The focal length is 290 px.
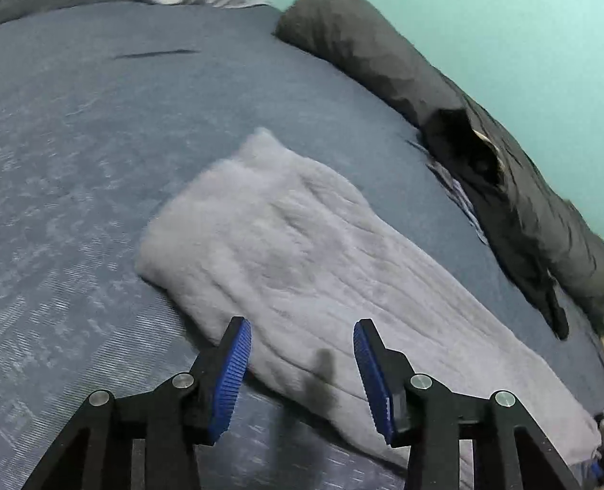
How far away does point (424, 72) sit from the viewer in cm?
68.8

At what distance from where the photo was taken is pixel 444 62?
2.686 ft

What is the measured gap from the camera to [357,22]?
2.033ft

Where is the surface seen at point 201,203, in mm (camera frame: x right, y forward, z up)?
(-54, 150, 22)

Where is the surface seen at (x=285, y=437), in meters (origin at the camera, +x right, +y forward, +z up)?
(-0.010, 0.146, -0.114)

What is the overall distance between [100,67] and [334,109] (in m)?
0.405

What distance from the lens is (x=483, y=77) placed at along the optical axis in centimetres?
78.8

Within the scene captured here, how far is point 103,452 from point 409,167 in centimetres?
56.7

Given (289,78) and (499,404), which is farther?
(289,78)

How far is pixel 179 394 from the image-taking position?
0.068m

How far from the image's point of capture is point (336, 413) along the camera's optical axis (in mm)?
146

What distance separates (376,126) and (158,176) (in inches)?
19.66

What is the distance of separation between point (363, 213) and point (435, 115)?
0.588m

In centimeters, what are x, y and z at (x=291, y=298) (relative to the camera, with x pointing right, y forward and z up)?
(-0.6, 16.1, -3.0)

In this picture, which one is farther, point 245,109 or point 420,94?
point 420,94

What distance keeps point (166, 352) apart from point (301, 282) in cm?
8.7

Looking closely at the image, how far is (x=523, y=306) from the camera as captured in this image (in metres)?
0.459

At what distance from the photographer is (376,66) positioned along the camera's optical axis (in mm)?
667

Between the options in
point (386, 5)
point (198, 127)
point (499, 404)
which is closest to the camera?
point (499, 404)

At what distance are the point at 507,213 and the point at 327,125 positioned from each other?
545 millimetres

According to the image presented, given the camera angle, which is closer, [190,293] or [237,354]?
[237,354]

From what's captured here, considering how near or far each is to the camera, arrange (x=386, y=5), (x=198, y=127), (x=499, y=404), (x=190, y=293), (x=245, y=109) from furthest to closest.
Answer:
(x=386, y=5) → (x=245, y=109) → (x=198, y=127) → (x=190, y=293) → (x=499, y=404)

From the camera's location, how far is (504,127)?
0.849 metres
